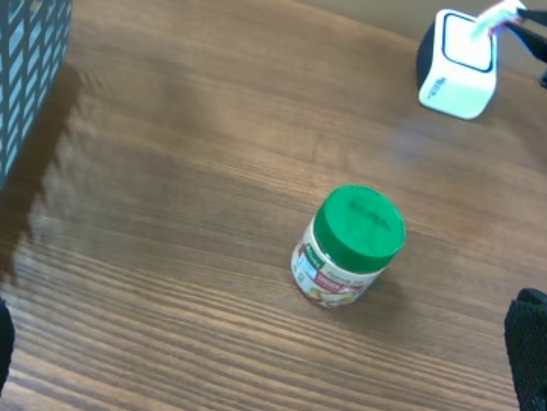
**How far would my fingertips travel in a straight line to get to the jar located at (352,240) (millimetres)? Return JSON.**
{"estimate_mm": 270}

